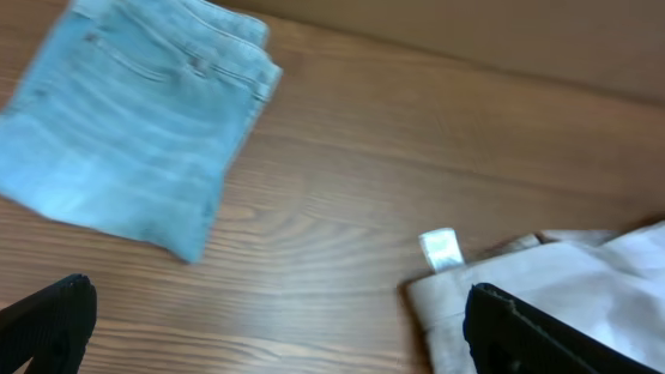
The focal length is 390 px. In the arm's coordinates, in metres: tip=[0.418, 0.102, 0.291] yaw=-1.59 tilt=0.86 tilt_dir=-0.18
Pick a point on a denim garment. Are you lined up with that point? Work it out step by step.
Denim garment: at (107, 146)
Going straight down, the gripper lands at: (221, 311)
Offset right in the image ≈ -0.121 m
Offset up in the image ≈ 0.146 m
Image right, in the arm's axes = (cos(yaw), sin(yaw)) = (cos(-1.59), sin(-1.59)) = (-0.019, -1.000)
Image up, in the arm's axes = (-sin(yaw), cos(yaw)) = (1.000, -0.019)
Move = offset right × image right + offset up × image up = -0.121 × (-0.019, -1.000) + 0.146 × (1.000, -0.019) = (0.148, 0.118) m
New position = tip + move = (0.418, 0.102) + (0.148, 0.118) = (0.566, 0.220) m
Distance to move = √(0.148² + 0.118²) = 0.189 m
Lined up (within 0.02 m)? 0.189 ≥ 0.02, so no
